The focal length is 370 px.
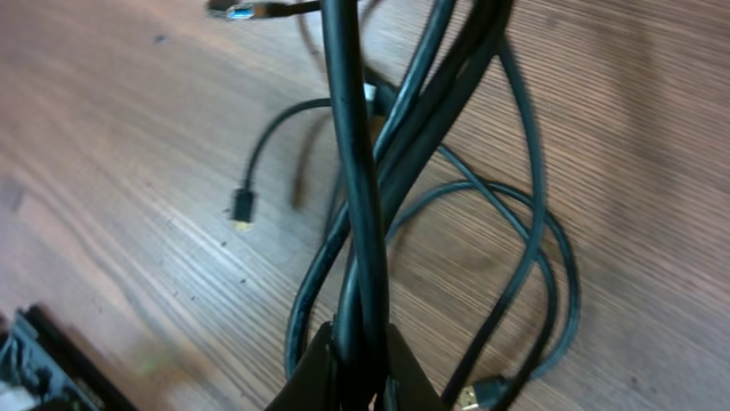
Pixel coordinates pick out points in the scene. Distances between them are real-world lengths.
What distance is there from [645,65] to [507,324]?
0.510ft

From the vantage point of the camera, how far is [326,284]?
0.874ft

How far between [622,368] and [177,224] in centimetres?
33.4

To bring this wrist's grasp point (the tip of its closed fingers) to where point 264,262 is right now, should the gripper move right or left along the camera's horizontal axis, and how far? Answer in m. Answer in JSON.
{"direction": "left", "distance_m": 0.075}

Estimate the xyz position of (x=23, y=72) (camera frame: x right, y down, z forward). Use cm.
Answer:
(-36.6, -14.3, 39.7)

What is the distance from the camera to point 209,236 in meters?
0.308

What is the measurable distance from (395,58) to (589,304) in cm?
18.2

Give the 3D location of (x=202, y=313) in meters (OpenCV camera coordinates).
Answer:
(-0.138, 0.094, 0.320)

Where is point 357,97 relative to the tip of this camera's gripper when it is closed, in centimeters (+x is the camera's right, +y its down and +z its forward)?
(0.0, -5.5, -2.4)

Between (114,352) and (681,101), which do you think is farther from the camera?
(114,352)

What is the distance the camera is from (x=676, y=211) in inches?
7.18

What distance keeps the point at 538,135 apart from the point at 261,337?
0.811 ft

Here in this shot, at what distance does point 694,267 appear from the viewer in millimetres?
181

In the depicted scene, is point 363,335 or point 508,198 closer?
point 363,335

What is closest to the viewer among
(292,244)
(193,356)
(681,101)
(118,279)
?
(681,101)

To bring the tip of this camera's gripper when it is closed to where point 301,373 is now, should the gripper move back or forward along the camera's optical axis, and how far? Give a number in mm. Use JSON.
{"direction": "back", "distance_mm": 29}

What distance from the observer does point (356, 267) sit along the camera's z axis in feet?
0.261

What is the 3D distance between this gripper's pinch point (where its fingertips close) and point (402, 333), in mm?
162

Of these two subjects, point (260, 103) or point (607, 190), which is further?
point (260, 103)

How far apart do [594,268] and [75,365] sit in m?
0.481

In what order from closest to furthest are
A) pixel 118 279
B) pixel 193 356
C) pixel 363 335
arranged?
pixel 363 335 < pixel 193 356 < pixel 118 279

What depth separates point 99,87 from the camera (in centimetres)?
34.9

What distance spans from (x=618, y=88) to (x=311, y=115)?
0.182 meters

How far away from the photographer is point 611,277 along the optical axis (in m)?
0.196

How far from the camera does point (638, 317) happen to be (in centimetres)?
19.3

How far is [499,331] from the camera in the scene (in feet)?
0.727

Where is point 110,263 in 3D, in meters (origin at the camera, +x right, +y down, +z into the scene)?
(-0.251, 0.058, 0.366)
